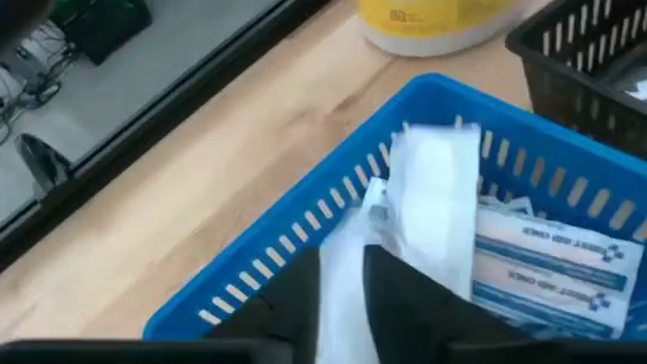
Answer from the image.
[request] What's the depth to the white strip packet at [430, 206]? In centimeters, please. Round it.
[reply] ~14 cm
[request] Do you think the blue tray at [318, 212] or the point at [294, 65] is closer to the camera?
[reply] The blue tray at [318, 212]
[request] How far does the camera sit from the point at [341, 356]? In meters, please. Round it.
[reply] ~0.12 m
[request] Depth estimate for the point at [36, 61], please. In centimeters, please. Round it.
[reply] ~280 cm
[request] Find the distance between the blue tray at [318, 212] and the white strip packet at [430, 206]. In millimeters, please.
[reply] ~45 mm
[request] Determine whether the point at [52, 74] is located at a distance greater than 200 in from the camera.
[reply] No
